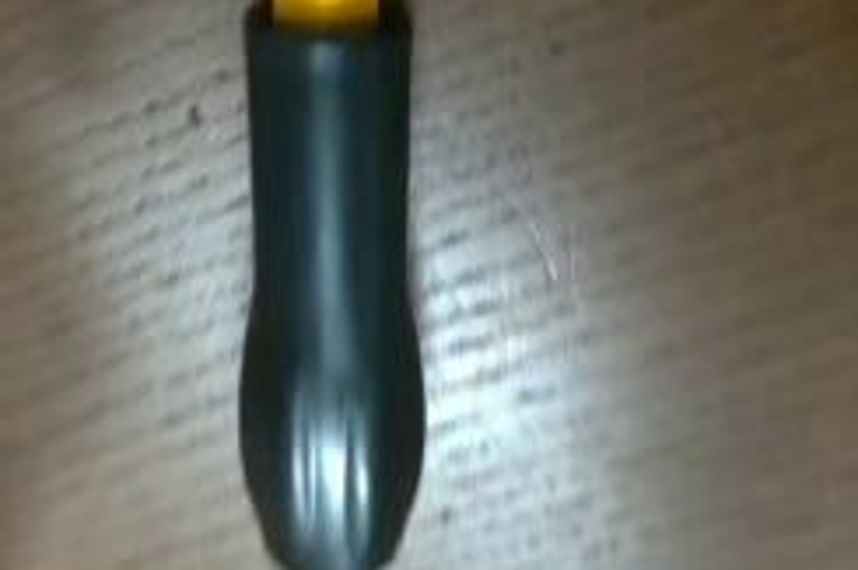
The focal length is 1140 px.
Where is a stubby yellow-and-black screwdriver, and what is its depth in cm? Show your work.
Position in the image: (330, 358)
Edge pixels: (250, 124), (407, 124)
Apparent size = 407 - 250 = 157 px
Real size ≈ 1.7 cm
Distance from the camera = focal length × real size / apparent size = 1140 × 1.7 / 157 = 12.3 cm
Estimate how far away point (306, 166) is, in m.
0.124
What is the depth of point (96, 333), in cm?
15.3
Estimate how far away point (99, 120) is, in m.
0.138
